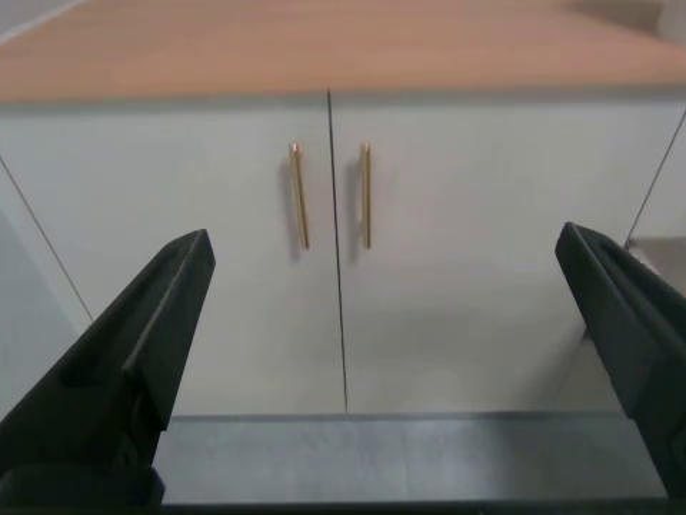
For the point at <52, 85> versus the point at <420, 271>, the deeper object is the point at <420, 271>.
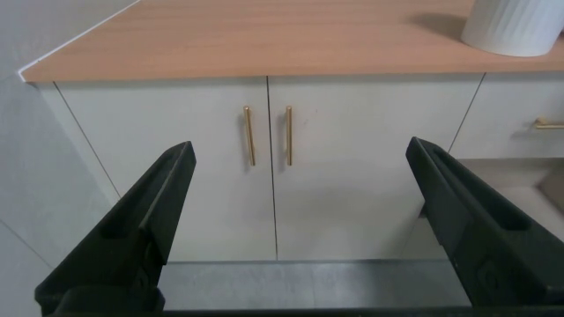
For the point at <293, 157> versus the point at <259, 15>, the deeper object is the point at <259, 15>.
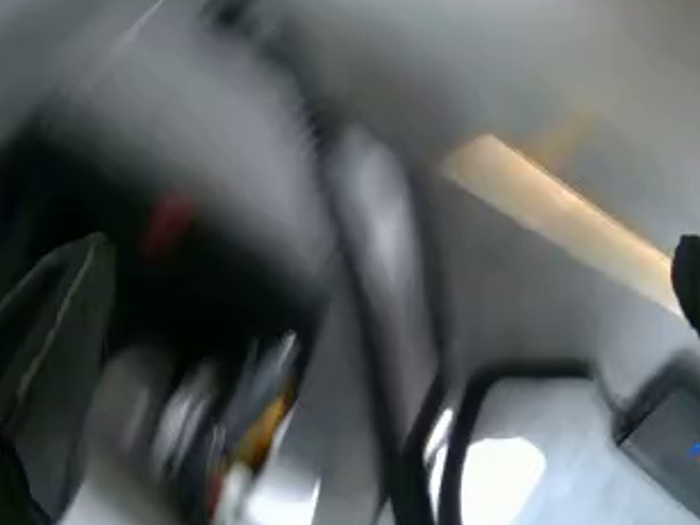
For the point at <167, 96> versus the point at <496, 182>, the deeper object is the point at <496, 182>.
